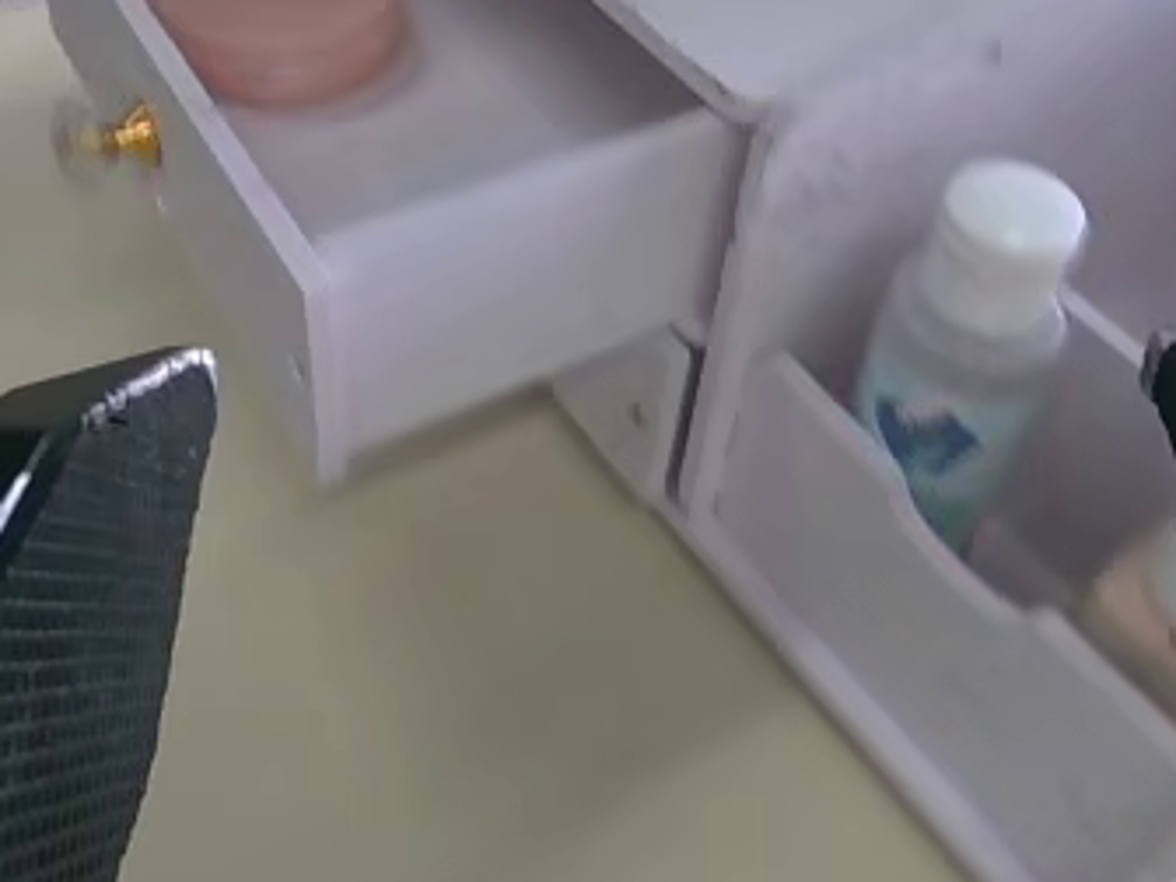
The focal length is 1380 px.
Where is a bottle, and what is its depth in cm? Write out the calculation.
Location: (967, 341)
Edge pixels: (906, 473), (1041, 173)
Size in the image = √((1041 - 906)² + (473 - 173)²) = 329 px
Physical size ≈ 5.7 cm
Depth = focal length × physical size / size in the image = 1380 × 5.7 / 329 = 23.9 cm
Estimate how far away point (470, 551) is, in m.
0.304
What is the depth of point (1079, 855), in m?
0.226
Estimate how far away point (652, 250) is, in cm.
24.4
